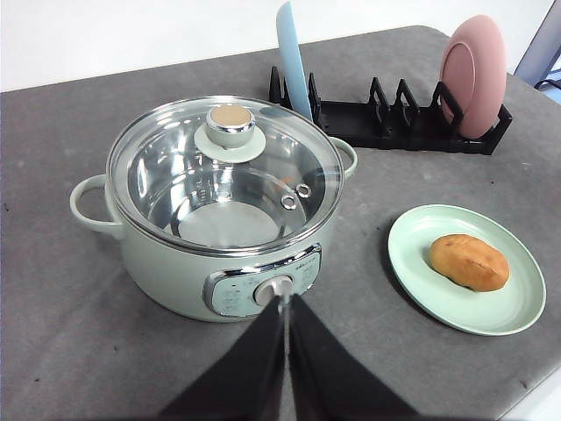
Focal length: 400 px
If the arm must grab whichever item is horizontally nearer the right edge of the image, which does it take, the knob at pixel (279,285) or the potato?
The potato.
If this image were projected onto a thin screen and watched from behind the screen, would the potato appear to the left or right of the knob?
Left.
